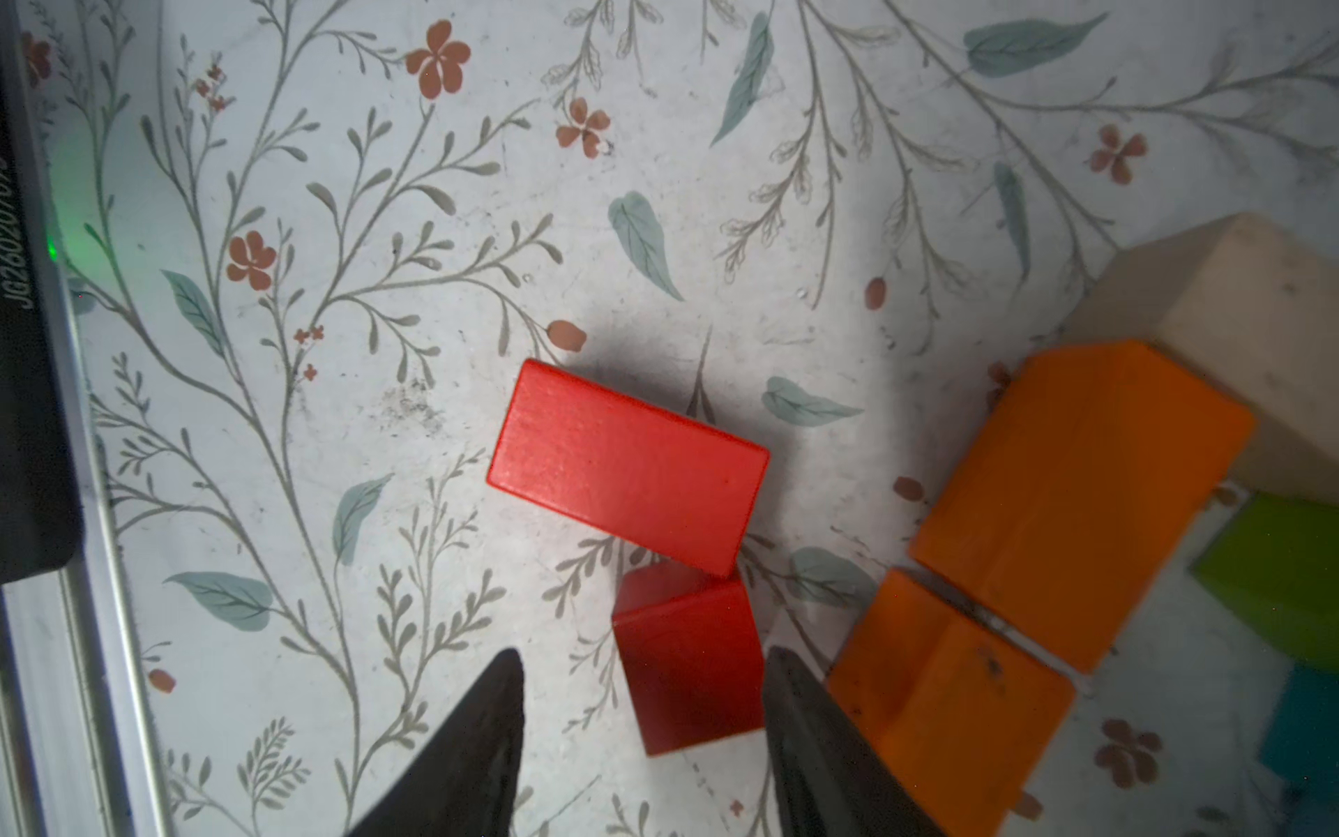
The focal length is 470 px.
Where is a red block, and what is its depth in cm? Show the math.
Location: (648, 475)
Endpoints: (505, 421), (750, 515)
Size in the image = sqrt((750 - 505)**2 + (515 - 421)**2) = 262 px
Actual size ~ 5.6 cm
Distance from the camera = focal length * actual size / size in the image = 470 * 5.6 / 262 = 10.0 cm
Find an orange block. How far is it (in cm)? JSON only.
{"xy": [955, 704], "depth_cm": 9.9}
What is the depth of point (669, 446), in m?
0.101
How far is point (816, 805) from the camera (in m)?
0.077
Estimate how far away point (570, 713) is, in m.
0.131
